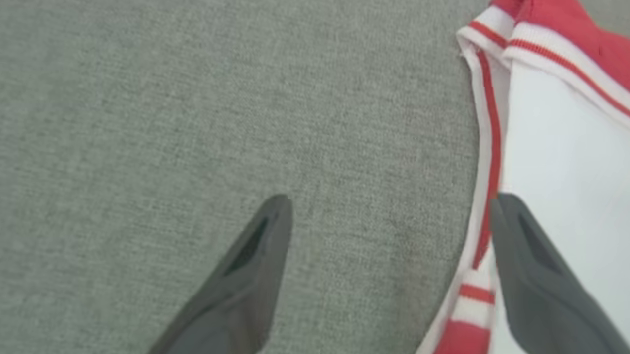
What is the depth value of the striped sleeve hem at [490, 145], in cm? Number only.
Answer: 18
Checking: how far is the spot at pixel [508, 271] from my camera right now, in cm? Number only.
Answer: 9
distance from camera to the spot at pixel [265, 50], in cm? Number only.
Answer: 19
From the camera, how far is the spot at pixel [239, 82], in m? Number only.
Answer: 0.18
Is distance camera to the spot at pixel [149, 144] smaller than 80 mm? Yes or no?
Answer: No.
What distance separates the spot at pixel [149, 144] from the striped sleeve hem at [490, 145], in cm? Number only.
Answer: 12
